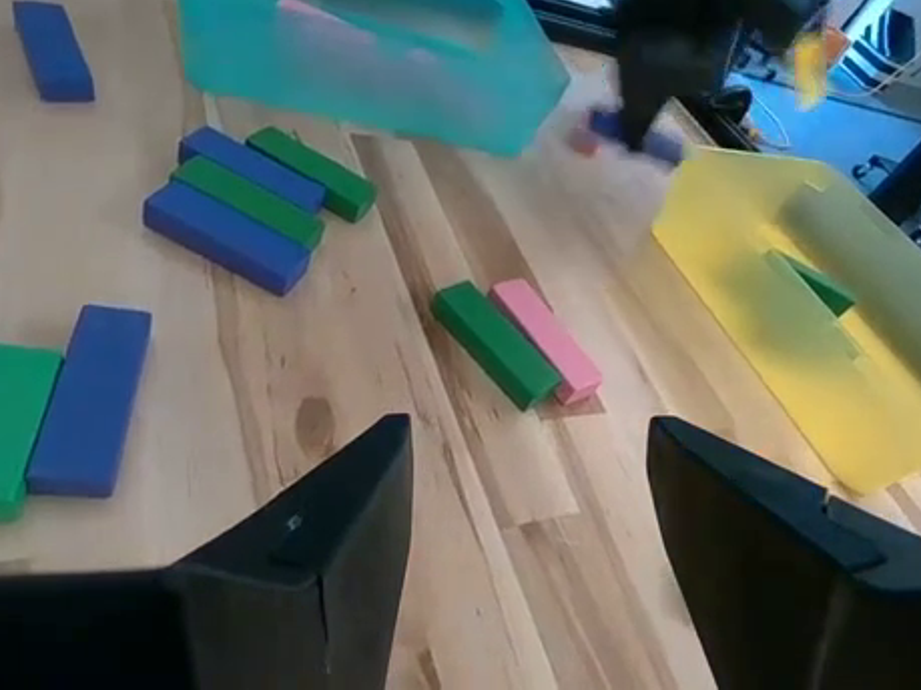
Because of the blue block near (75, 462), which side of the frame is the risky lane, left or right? Left.
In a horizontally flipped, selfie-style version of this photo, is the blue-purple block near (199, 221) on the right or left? Right.
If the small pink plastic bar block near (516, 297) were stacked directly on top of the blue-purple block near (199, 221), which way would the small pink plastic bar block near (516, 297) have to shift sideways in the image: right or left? Left.
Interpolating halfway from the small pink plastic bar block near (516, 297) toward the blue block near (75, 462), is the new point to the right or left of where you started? Left.
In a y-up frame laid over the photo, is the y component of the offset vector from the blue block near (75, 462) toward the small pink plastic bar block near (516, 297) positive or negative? Positive.
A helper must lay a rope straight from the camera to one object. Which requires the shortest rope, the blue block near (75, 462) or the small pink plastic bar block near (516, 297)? The blue block.
